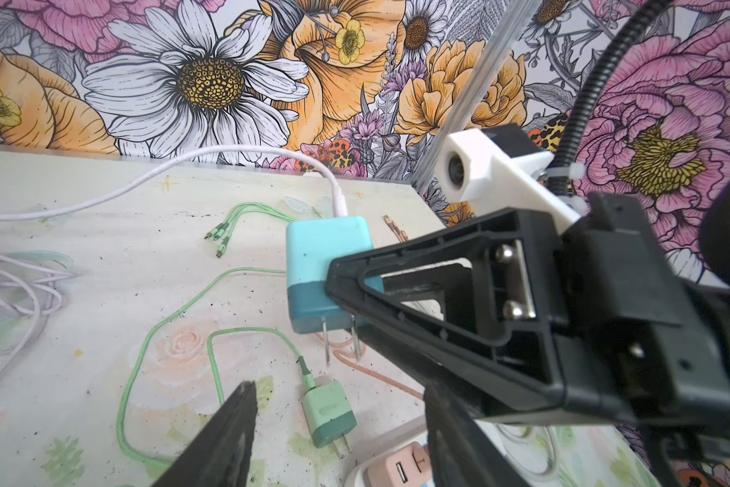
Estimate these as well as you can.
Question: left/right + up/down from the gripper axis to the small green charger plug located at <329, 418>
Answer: Left by 1.0 centimeters and down by 18.1 centimeters.

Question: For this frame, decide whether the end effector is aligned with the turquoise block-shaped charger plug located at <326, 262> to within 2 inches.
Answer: Yes.

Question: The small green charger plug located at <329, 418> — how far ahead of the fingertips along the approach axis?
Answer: Approx. 10.8 centimeters.

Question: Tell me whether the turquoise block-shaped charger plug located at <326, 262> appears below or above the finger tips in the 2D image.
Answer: Above.

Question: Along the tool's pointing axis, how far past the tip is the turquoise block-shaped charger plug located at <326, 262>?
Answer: Approx. 4.2 centimeters.

